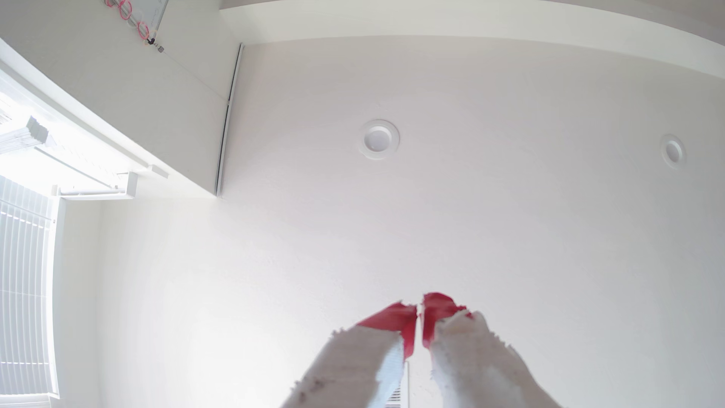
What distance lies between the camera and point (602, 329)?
63.8 centimetres

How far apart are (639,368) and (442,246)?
0.41m

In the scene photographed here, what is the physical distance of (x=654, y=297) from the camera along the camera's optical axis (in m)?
0.64

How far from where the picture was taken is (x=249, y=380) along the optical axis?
67.0cm

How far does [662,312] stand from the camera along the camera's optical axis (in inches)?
24.85

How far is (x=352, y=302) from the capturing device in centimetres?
68.3

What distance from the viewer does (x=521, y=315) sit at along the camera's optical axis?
65.6cm

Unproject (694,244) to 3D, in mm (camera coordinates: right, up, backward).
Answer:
(561, -56, -648)

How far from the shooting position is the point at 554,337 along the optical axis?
0.64 m

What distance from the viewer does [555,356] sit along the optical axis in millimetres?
637

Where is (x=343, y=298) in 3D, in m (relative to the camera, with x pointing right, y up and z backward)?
(-0.056, -0.126, -0.686)

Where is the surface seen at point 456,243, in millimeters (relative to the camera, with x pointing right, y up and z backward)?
(112, -44, -688)

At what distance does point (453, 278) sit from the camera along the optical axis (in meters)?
0.68
